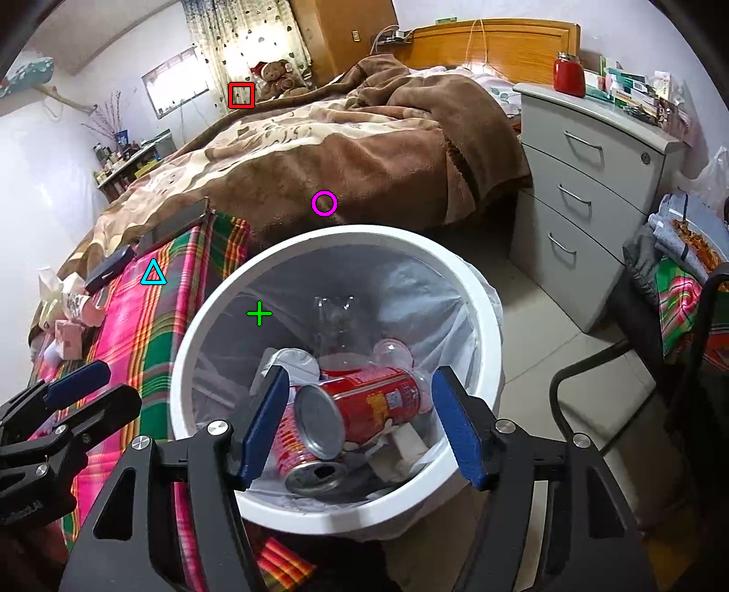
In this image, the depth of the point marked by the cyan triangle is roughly 32.0 centimeters.
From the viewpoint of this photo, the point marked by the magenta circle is 56.6 centimeters away.
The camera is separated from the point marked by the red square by 183.7 centimeters.
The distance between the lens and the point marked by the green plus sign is 26.7 centimeters.
